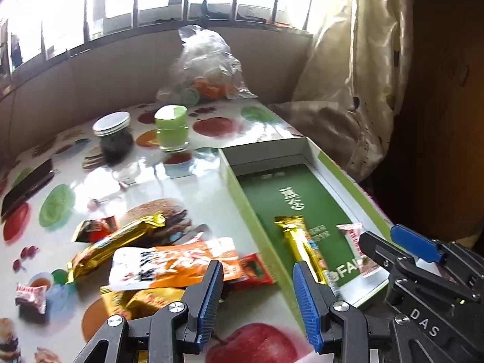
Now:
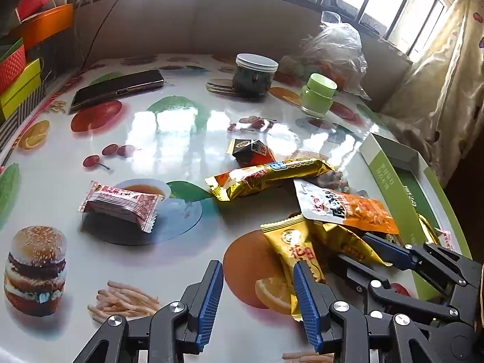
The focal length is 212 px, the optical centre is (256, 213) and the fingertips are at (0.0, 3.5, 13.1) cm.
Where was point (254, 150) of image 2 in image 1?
[90, 230]
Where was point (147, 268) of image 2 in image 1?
[49, 336]
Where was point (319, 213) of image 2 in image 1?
[125, 283]
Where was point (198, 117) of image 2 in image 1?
[70, 203]
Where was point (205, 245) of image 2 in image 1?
[72, 316]
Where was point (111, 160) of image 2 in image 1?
[25, 261]
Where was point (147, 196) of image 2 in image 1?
[38, 289]
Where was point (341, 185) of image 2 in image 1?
[181, 227]
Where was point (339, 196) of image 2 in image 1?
[157, 254]
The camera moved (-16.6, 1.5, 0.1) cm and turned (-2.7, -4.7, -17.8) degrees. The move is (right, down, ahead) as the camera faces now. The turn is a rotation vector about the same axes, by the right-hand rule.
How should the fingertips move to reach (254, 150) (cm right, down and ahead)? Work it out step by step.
Match in image 1: (90, 230)
Lens distortion: too large to triangulate
Depth ≈ 19.8 cm
Right of the camera = (x − centre x) × depth / focal length = (254 − 256) × 19.8 / 212 = -0.2 cm
Down from the camera = (y − centre y) × depth / focal length = (150 − 213) × 19.8 / 212 = -5.9 cm
From the fingertips = (right, down, depth) − fingertips = (-0.2, -5.9, 19.8) − (0.0, 3.5, 13.1) = (-0.2, -9.4, 6.7) cm
If I closed now, would that point be between the fingertips? no
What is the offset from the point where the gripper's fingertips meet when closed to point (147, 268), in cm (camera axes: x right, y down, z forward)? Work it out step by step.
Match in image 1: (49, 336)
Lens distortion: too large to triangulate
Depth ≈ 13.6 cm
Right of the camera ≈ -7.9 cm
Down from the camera ≈ 4.0 cm
From the fingertips = (right, down, depth) − fingertips = (-7.9, 4.0, 13.6) − (0.0, 3.5, 13.1) = (-7.9, 0.5, 0.5) cm
If I closed now, would that point be between the fingertips? no
